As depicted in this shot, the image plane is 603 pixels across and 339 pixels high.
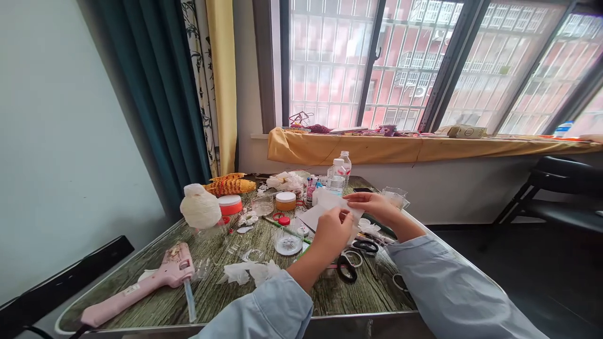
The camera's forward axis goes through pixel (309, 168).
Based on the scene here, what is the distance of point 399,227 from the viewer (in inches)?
11.42

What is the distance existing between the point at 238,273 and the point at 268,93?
81.5cm

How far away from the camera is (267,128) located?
0.75 m

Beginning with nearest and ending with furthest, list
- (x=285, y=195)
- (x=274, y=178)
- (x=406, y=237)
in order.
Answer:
(x=406, y=237) < (x=285, y=195) < (x=274, y=178)

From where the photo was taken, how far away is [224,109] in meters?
0.56

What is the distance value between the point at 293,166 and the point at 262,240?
1.748 feet

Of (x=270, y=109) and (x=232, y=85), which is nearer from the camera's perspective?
(x=232, y=85)

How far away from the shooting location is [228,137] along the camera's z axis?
2.053 ft

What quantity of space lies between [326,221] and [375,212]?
0.11 metres

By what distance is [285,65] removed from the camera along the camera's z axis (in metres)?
1.12

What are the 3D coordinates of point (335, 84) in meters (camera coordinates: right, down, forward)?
(0.234, -1.018, 1.368)

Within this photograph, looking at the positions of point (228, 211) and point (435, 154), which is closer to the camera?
point (228, 211)

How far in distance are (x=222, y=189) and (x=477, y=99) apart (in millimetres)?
2641

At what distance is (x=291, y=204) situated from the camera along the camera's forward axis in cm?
51.1

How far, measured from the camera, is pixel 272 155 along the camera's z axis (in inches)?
26.73

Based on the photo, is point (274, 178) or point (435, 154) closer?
point (274, 178)

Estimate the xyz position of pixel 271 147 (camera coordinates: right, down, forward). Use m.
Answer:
(-0.173, -0.125, 0.675)

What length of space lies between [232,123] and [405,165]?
3.305 feet

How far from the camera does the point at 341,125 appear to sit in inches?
60.39

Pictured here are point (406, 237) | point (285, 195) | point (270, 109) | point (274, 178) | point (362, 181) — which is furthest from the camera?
point (362, 181)

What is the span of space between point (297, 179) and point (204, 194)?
0.31 meters

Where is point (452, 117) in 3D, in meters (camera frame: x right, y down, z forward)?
(1.680, -0.811, 1.779)

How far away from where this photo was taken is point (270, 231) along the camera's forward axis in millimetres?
398
